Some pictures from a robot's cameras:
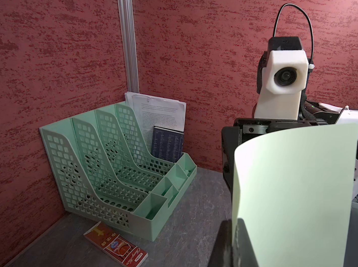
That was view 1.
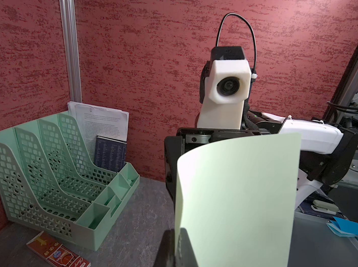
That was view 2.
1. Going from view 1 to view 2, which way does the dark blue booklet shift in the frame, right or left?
left
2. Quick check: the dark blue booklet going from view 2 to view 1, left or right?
right
